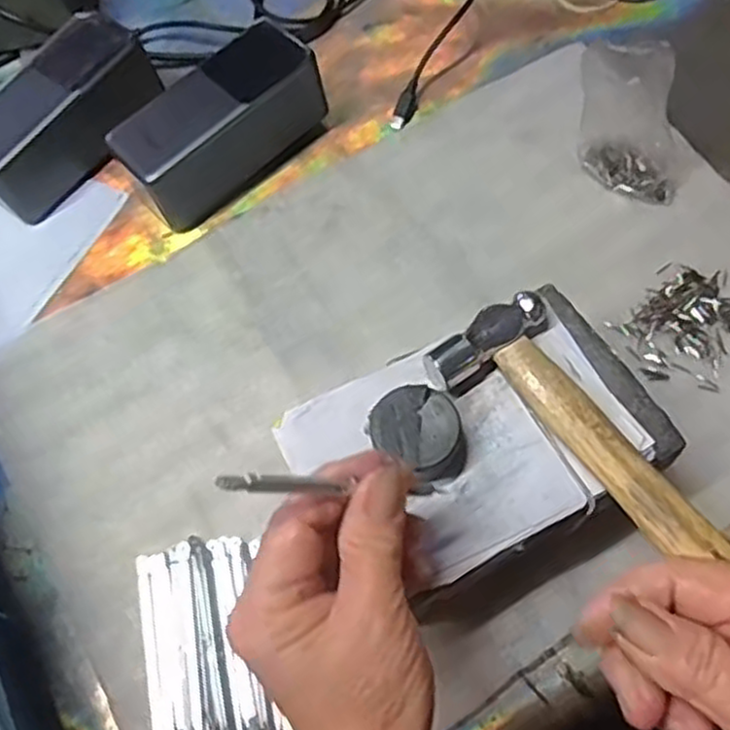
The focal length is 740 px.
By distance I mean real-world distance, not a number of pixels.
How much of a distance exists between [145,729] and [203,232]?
0.911ft

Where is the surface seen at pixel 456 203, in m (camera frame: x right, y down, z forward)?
(0.056, -0.098, 0.453)

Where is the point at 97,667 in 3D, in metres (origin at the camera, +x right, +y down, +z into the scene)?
(-0.129, 0.145, 0.354)

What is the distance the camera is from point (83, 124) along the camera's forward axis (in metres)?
0.454

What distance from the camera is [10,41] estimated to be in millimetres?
527

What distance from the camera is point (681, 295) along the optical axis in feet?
1.369

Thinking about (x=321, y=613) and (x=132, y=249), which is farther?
(x=132, y=249)

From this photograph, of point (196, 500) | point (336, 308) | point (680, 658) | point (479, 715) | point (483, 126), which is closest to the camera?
point (680, 658)

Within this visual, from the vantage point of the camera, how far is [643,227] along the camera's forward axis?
1.443 feet

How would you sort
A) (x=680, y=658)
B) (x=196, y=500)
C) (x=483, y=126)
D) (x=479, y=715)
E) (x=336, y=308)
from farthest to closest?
(x=483, y=126)
(x=336, y=308)
(x=196, y=500)
(x=479, y=715)
(x=680, y=658)

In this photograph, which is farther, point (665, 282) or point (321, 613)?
point (665, 282)

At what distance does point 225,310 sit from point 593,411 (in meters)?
0.223

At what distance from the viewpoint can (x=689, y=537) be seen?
0.956ft

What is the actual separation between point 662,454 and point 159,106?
1.094 ft

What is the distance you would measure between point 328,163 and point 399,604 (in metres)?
0.314

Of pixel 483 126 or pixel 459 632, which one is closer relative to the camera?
pixel 459 632

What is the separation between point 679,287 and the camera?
41.9cm

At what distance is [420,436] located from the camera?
311mm

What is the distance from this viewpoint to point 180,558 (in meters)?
0.373

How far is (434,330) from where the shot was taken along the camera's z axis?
16.28 inches

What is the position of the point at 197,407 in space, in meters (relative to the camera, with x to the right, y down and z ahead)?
(-0.093, 0.024, 0.413)

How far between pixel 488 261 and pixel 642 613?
247 millimetres

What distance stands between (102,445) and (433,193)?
9.58 inches
